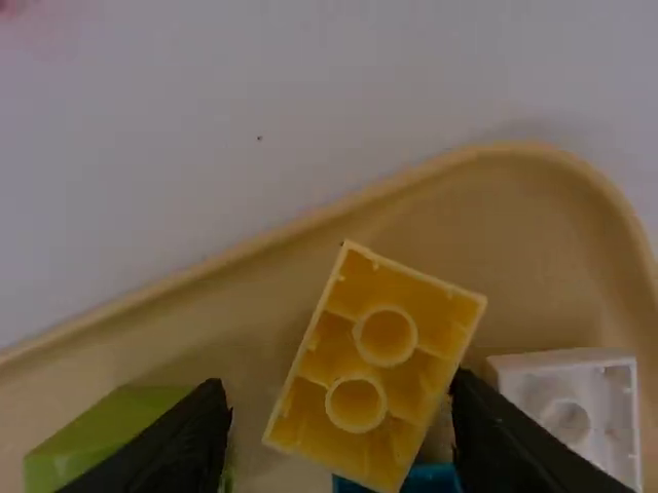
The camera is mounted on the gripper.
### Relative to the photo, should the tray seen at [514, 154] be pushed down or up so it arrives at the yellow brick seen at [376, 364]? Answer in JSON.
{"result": "down"}

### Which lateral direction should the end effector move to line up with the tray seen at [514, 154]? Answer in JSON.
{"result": "right"}

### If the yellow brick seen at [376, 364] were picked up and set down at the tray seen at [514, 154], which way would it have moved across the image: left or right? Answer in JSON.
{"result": "right"}

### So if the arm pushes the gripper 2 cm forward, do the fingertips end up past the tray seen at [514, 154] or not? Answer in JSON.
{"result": false}

